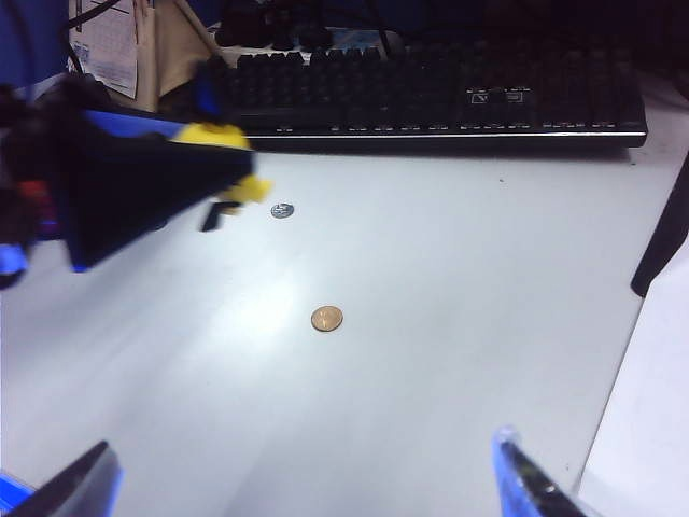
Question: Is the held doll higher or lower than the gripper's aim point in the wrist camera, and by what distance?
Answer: Viewed through the wrist-mounted camera, the held doll is displaced vertically from the gripper's boresight by 14 millimetres up.

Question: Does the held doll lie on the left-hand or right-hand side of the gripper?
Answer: The lateral correction needed for the held doll is to the left.

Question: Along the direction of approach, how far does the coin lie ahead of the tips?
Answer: The forward offset of the coin from the gripper's fingertips along the gripper's axis is 178 millimetres.

